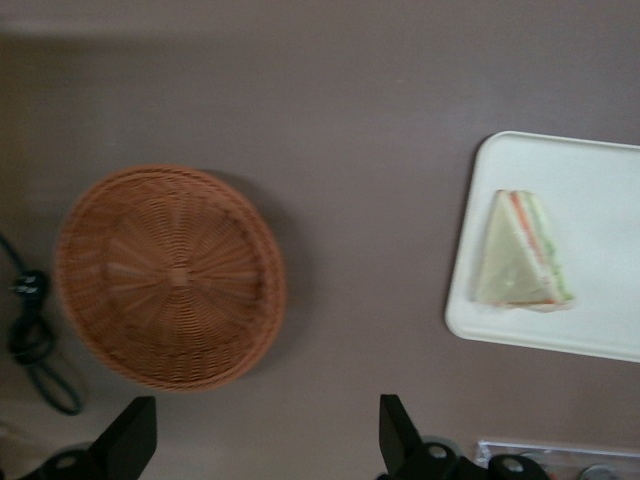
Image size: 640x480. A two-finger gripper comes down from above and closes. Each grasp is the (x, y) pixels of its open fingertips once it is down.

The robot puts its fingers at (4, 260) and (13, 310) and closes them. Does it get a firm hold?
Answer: No

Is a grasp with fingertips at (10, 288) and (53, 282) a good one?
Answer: Yes

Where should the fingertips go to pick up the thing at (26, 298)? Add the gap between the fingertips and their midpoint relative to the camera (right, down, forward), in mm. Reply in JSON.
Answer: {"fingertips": [[24, 257], [39, 314]], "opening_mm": 82, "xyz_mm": [-399, 57, 530]}

